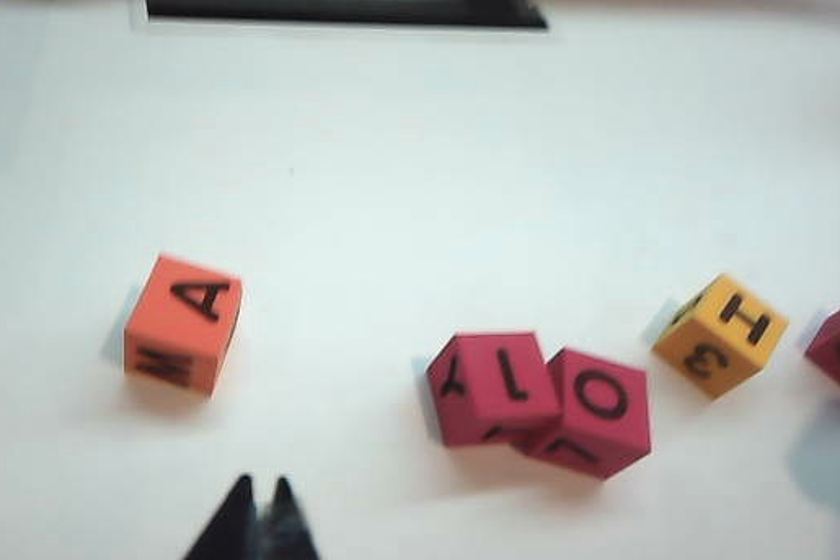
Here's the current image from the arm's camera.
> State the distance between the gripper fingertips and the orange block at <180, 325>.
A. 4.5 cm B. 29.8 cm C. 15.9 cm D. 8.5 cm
B.
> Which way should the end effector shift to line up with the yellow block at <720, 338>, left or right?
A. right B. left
A.
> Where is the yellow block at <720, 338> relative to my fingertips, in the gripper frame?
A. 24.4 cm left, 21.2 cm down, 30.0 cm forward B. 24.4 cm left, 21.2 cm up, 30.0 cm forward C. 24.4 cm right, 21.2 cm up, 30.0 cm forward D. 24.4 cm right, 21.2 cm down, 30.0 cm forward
D.
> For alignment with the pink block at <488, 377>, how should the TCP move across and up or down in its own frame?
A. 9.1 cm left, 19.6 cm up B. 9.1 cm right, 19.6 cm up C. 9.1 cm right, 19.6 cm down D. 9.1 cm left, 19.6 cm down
C.
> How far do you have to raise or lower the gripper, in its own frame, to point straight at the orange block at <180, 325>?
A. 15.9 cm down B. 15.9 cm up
A.
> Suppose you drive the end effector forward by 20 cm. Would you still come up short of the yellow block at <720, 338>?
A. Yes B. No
A.
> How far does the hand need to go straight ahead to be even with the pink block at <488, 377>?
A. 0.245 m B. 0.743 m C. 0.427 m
A.
